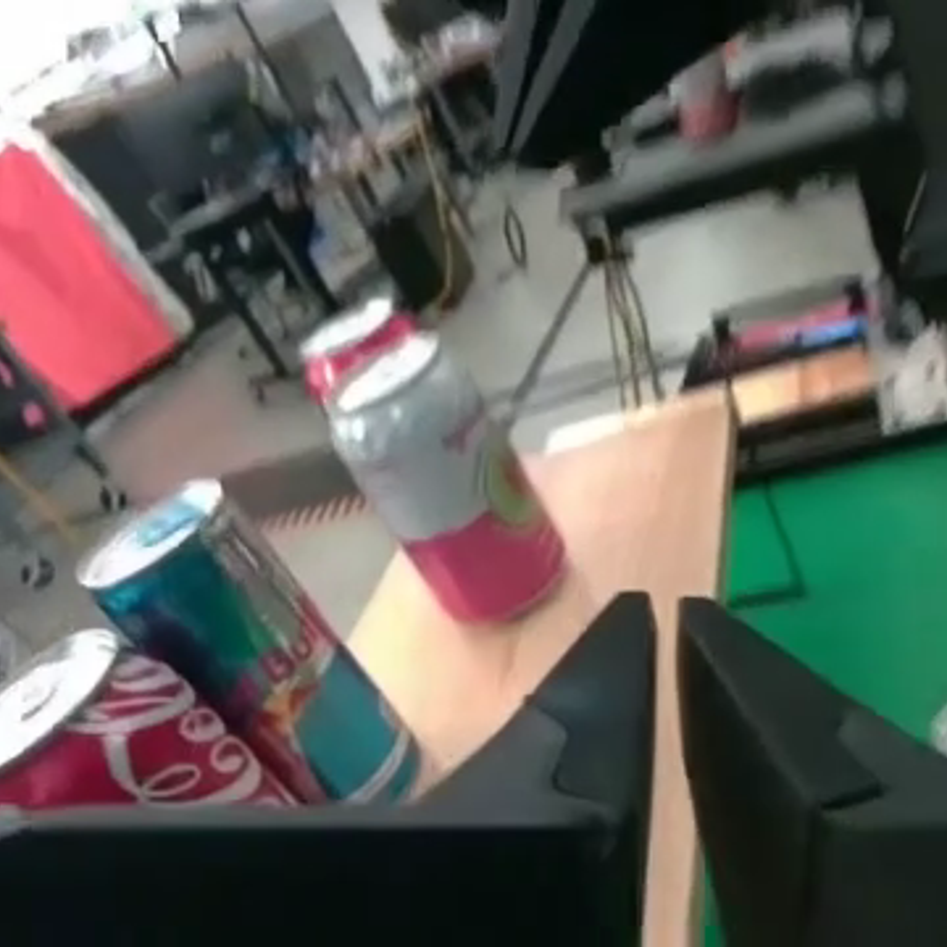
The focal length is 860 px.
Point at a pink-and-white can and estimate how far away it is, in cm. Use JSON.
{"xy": [424, 448], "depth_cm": 33.6}
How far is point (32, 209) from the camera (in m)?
4.475
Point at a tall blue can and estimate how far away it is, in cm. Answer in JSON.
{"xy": [190, 582], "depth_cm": 26.3}
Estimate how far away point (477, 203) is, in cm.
560.2
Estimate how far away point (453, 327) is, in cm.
415.7
